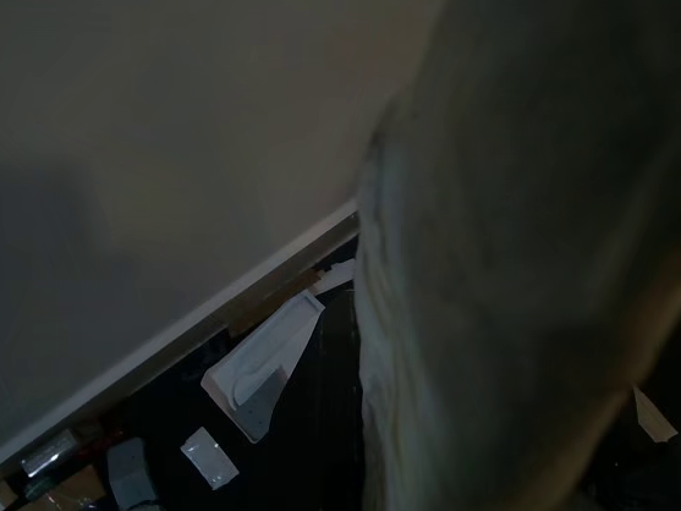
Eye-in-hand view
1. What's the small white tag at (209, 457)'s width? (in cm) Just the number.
3.7
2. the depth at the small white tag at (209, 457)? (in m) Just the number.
0.595
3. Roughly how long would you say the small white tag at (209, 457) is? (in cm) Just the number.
7.1
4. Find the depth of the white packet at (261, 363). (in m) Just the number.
0.619
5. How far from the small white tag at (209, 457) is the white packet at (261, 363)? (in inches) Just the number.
5.0
